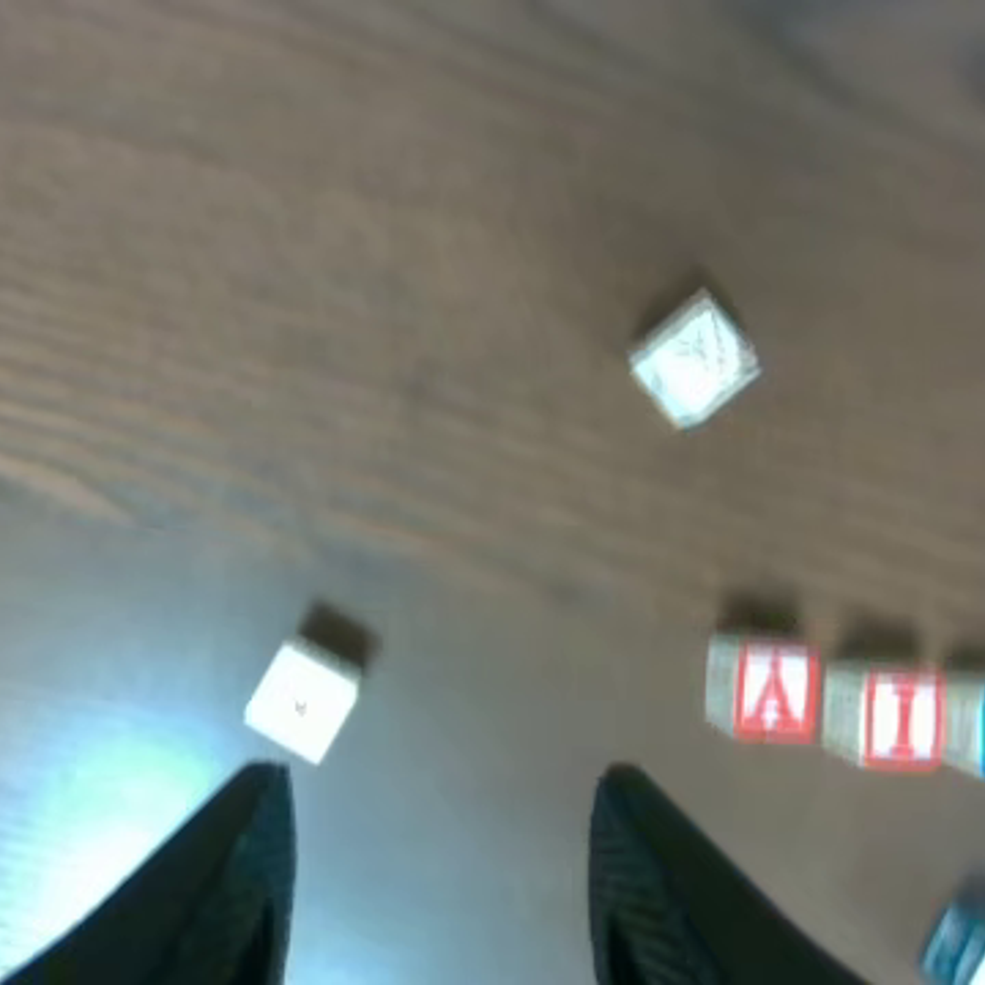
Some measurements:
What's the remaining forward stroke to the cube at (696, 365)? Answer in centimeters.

24.1

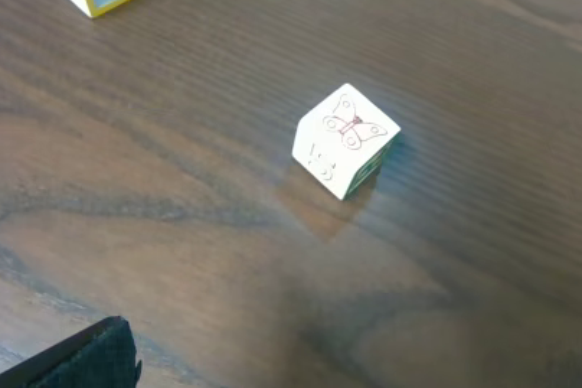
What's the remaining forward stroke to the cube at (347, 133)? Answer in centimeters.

10.5

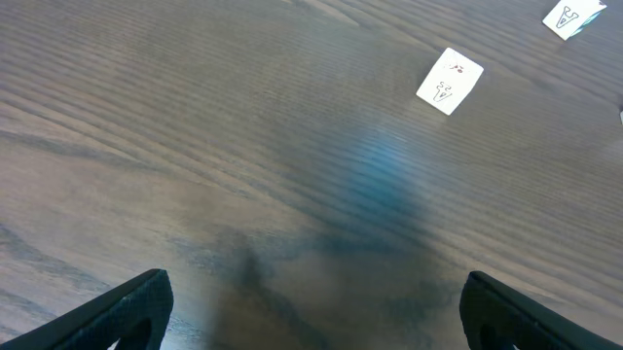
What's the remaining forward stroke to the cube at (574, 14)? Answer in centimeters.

26.2

